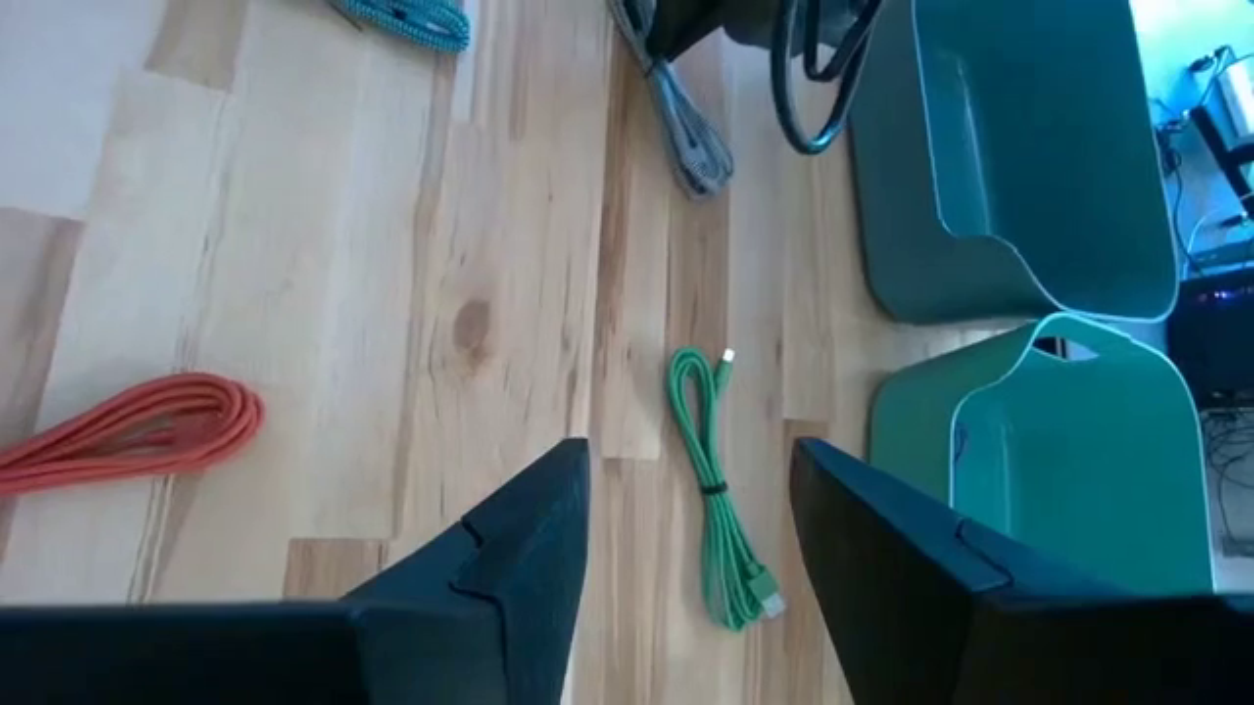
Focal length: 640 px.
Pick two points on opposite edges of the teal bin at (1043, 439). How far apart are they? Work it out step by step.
Physical size ≈ 19.6 cm
Edge pixels: (919, 365), (1205, 501)
Apparent size = √((1205 - 919)² + (501 - 365)²) = 317 px
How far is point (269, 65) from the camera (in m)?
0.289
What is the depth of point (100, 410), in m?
0.232
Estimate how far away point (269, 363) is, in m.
0.272
